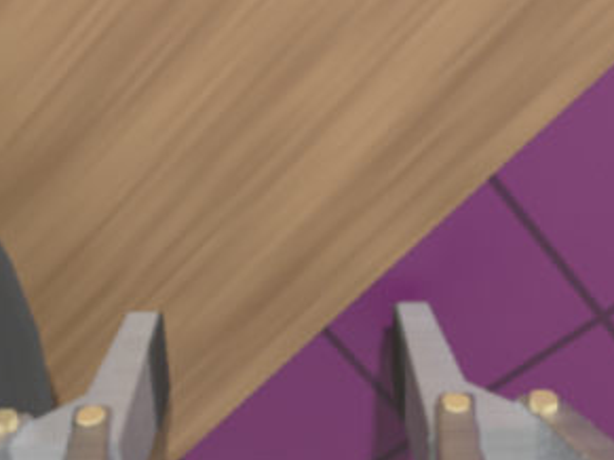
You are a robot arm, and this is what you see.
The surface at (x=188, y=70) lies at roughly 16 cm from the camera.
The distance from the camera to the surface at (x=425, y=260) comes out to 18 cm.
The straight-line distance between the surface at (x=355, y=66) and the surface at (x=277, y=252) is 5 cm.
